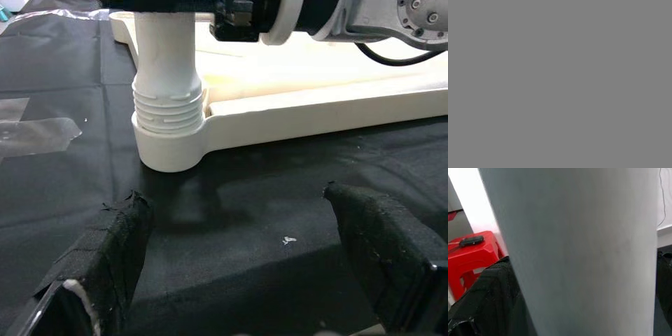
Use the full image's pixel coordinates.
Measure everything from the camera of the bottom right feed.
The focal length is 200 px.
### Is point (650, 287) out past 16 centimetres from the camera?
No

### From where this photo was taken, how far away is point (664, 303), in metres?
I'd estimate 0.082 metres.

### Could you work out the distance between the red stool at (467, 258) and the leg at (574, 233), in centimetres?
approx 104.7 centimetres

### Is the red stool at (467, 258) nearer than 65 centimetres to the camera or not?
No

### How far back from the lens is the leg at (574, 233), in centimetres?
It's roughly 5.0 centimetres from the lens.

